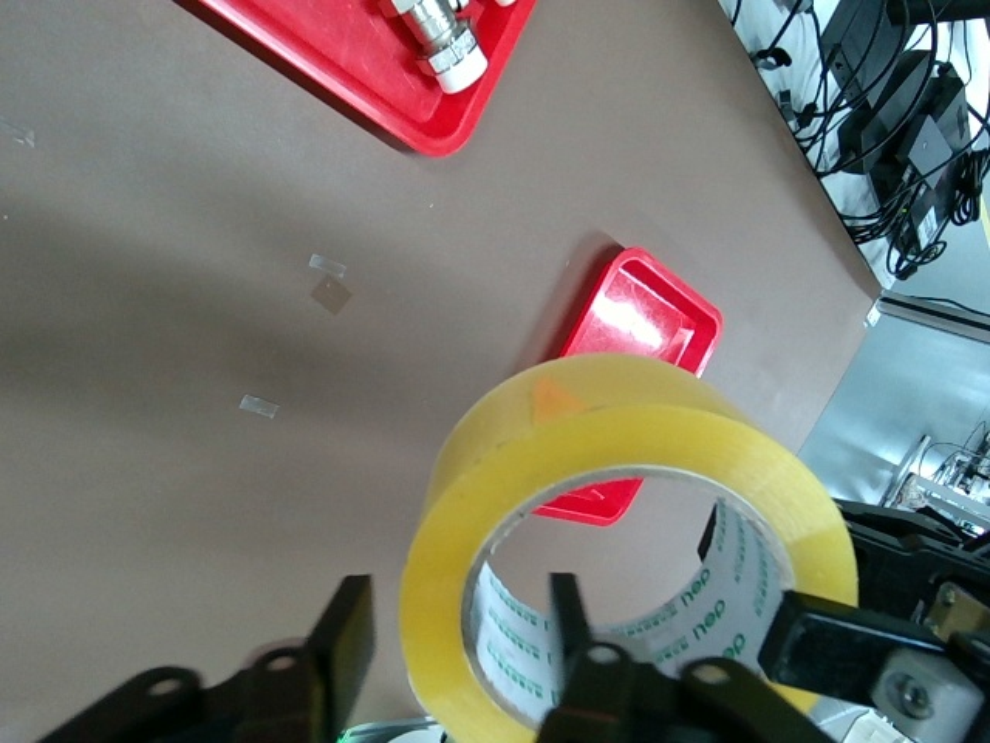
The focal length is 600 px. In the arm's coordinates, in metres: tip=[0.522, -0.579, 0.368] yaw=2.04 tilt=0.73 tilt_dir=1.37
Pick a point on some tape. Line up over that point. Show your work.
Tape: pixel (464, 511)
Spot straight below the gripper: (436, 573)
Offset right in the picture ≈ 0.011 m
Offset up in the picture ≈ 0.019 m
Picture right, in the arm's axes = (cos(yaw), sin(yaw)) = (cos(2.04), sin(2.04)) = (-0.452, 0.892)
Picture up, in the arm's axes = (-sin(yaw), cos(yaw)) = (-0.892, -0.452)
Move = offset right × picture right + offset up × picture up = 0.011 × (-0.452, 0.892) + 0.019 × (-0.892, -0.452) = (-0.022, 0.001) m
Target = tip + move = (0.522, -0.579) + (-0.022, 0.001) = (0.500, -0.578) m
Length of the move = √((-0.022)² + 0.001²) = 0.022 m
Already lined up (within 0.02 m)? 0.022 ≥ 0.02, so no
